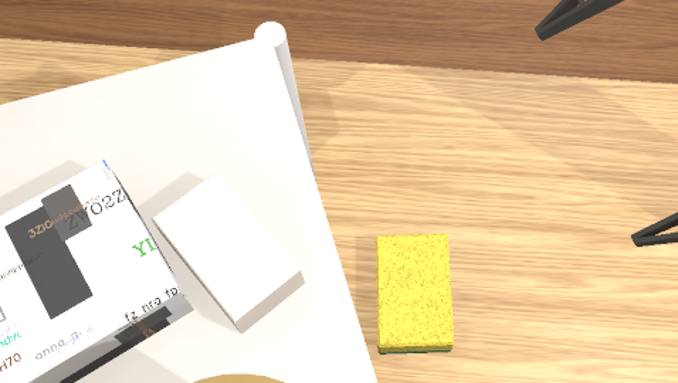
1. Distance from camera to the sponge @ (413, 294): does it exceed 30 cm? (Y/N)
Y
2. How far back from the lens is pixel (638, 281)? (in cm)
About 66 cm
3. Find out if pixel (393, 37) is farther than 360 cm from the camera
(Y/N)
N
